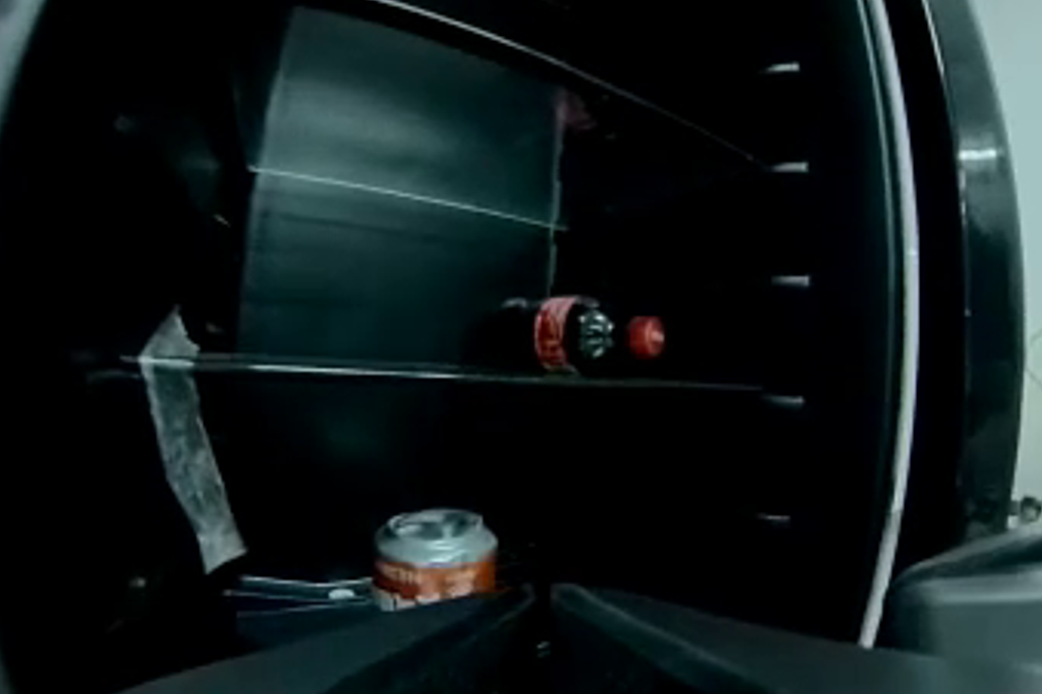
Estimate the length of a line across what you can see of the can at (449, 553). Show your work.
Real span ≈ 6.1 cm
Endpoints: (374, 563), (496, 548)
Span in pixels = sqrt((496 - 374)^2 + (563 - 548)^2) = 123 px
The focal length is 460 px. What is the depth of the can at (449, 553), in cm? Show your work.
Depth = focal length * real span / span in pixels = 460 * 6.1 / 123 = 22.8 cm
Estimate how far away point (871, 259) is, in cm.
21.0
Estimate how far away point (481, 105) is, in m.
0.41
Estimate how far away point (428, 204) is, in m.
0.39
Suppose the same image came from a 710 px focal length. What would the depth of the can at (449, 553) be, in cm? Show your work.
Depth = focal length * real span / span in pixels = 710 * 6.1 / 123 = 35.2 cm
